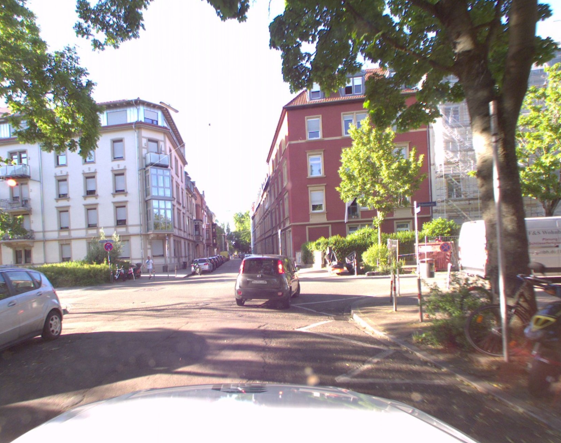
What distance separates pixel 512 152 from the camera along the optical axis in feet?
18.1

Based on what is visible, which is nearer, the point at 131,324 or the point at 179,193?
the point at 131,324

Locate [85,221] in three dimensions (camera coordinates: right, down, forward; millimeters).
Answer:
(-19784, -106, 31569)

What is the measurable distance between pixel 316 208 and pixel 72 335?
3130cm

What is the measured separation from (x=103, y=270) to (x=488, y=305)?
22.1 meters

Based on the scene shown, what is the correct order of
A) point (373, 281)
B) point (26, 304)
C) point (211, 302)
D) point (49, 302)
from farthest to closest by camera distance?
point (373, 281) → point (211, 302) → point (49, 302) → point (26, 304)

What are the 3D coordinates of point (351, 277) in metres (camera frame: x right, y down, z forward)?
(3.77, 3.07, 18.59)

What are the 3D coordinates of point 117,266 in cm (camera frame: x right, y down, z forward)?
(-1202, 320, 2294)

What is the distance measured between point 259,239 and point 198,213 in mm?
21000

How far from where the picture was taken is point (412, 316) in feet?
24.2

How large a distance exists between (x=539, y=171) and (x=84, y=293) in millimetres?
28512

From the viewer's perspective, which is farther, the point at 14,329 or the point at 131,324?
the point at 131,324

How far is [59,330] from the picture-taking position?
6284mm

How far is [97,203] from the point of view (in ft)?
104

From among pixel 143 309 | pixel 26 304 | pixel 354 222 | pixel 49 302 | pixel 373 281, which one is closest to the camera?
pixel 26 304

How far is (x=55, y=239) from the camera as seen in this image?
31.4 metres

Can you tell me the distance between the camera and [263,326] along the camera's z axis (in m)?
6.73

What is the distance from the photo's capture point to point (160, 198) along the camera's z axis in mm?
31441

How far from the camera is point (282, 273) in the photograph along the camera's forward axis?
30.7ft

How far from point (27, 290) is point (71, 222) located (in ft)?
101

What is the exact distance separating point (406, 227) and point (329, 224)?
21.5 feet

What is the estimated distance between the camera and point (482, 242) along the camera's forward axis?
45.6 ft

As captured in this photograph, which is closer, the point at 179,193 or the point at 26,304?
the point at 26,304
